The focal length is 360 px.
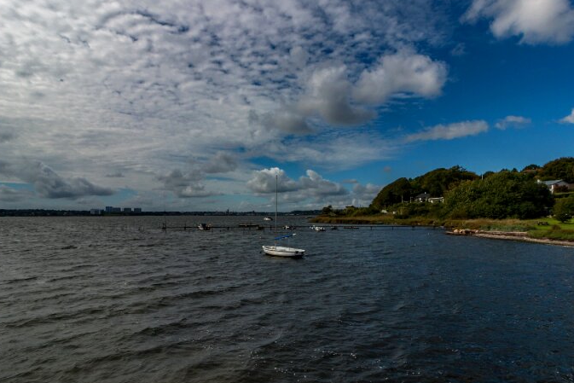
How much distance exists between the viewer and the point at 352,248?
2385 inches

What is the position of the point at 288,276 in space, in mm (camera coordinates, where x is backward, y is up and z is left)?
(-33625, -8122, -227)

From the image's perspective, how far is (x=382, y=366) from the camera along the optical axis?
1321 cm

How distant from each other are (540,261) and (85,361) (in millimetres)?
43789

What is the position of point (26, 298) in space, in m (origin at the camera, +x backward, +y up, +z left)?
(-25.01, -7.38, 17.59)

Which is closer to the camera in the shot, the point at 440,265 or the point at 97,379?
the point at 97,379

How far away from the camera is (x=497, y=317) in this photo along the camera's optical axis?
62.2ft

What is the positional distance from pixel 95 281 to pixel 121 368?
20235mm

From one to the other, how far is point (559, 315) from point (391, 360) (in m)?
12.3

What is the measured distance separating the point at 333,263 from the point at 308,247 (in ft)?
67.8

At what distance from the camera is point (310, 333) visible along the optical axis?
56.2ft

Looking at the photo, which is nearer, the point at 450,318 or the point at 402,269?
the point at 450,318

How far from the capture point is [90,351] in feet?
51.1

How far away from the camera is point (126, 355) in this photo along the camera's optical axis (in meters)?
15.0

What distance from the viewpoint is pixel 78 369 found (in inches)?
539

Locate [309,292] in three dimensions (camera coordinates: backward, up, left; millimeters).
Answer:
(-26849, -7662, -1716)

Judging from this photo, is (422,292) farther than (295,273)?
No

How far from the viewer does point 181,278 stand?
3267 cm

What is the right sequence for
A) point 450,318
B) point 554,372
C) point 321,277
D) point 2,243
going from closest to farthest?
point 554,372, point 450,318, point 321,277, point 2,243

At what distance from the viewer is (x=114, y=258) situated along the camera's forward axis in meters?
47.7

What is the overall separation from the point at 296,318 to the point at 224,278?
14.3 metres

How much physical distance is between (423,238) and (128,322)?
226ft

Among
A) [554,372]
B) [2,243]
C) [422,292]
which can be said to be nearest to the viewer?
[554,372]
